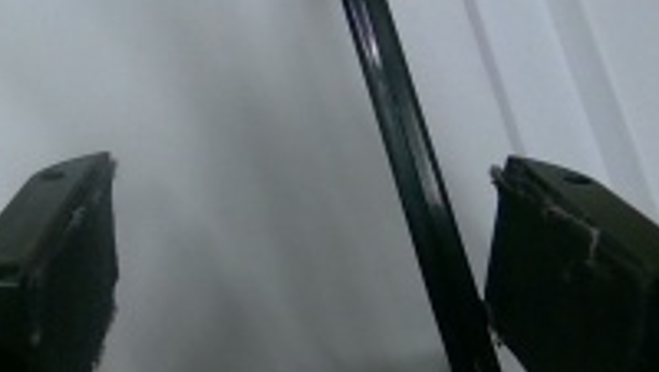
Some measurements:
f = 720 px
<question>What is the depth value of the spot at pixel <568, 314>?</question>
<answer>Roughly 8.7 centimeters.</answer>
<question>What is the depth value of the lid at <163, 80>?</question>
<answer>Roughly 15.1 centimeters.</answer>
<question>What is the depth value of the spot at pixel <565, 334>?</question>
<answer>Roughly 8.7 centimeters.</answer>
